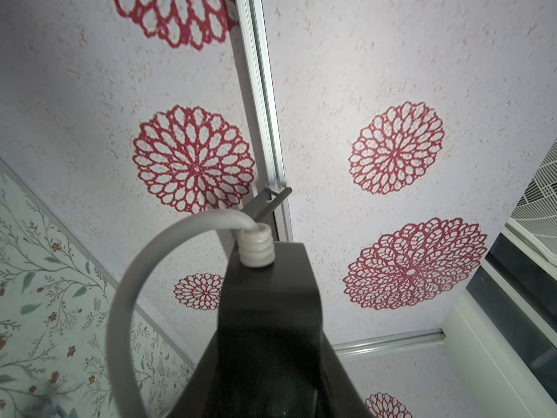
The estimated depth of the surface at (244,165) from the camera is 41.7 cm.
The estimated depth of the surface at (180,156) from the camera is 39.5 cm.
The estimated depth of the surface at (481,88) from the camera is 36.7 cm.
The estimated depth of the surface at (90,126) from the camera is 35.1 cm.
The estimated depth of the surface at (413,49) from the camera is 32.7 cm.
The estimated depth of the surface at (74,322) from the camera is 41.0 cm.
